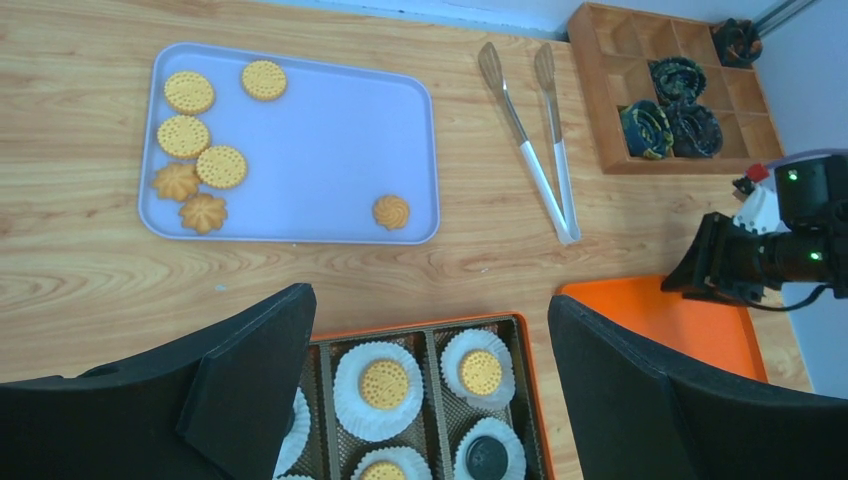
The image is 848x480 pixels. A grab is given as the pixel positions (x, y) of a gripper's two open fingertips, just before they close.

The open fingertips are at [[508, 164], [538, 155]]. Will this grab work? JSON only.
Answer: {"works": true}

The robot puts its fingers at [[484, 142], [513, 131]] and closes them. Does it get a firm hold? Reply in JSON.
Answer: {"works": false, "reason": "finger_hits_object"}

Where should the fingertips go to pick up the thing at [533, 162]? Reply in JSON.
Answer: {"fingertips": [[511, 172], [547, 168]]}

